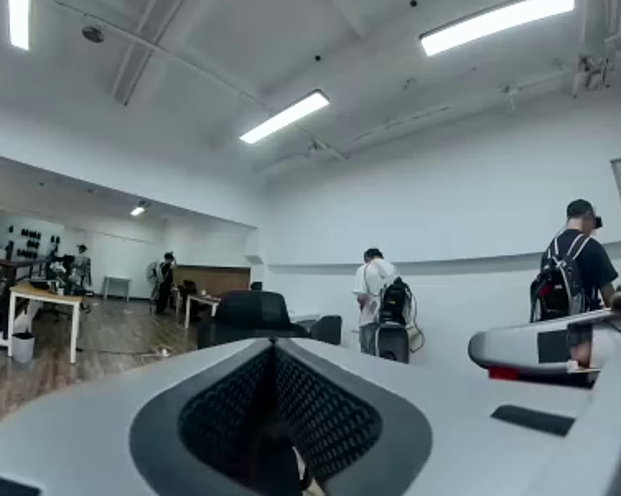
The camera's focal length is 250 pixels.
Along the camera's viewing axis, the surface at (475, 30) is 120.2 cm out.
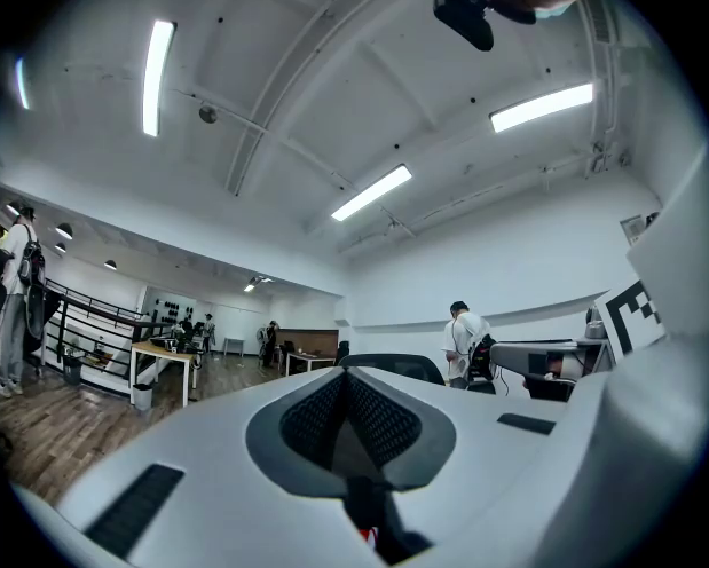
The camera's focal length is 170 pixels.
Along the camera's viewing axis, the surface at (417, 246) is 302.1 cm out.
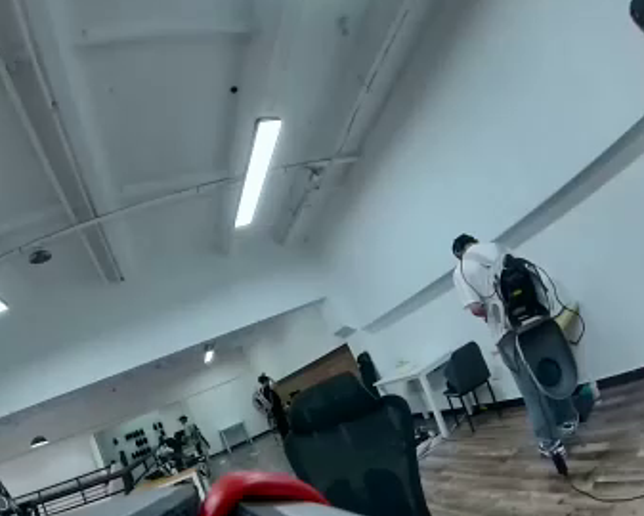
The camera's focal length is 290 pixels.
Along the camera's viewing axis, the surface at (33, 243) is 157.3 cm out.
